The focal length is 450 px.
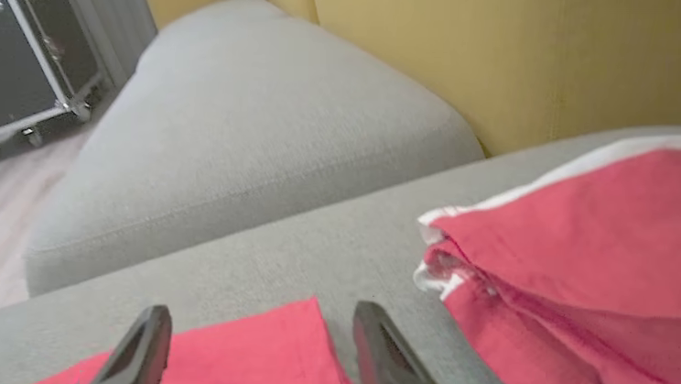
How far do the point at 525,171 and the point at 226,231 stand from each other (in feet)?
0.93

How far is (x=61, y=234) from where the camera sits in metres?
0.47

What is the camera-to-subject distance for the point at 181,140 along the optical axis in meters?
0.57

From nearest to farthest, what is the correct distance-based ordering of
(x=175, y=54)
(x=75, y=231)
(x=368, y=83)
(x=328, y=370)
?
(x=328, y=370) < (x=75, y=231) < (x=368, y=83) < (x=175, y=54)

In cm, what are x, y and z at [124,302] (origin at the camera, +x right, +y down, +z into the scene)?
(-13.7, 6.8, 26.2)

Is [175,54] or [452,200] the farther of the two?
[175,54]

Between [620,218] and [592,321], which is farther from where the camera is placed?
[620,218]

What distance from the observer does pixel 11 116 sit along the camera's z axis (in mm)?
2164

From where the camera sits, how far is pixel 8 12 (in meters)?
2.01

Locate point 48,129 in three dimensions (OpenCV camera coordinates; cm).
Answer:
(-173.6, -39.8, 254.4)

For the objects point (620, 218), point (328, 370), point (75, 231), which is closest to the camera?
point (328, 370)

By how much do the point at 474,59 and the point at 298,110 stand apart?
0.20 m

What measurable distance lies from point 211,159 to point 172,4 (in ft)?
7.41

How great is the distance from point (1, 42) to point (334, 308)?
100.36 inches

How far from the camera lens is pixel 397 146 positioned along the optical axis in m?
0.51

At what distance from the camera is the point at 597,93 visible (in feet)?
1.58

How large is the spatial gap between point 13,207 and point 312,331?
1.86 metres

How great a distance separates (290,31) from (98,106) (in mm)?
2175

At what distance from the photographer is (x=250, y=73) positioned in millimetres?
793

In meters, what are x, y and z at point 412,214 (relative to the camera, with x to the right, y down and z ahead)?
(0.045, 0.016, 0.304)

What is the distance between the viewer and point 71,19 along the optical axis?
8.964 feet

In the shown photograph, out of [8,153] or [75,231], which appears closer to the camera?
[75,231]

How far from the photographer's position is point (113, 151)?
60.5cm
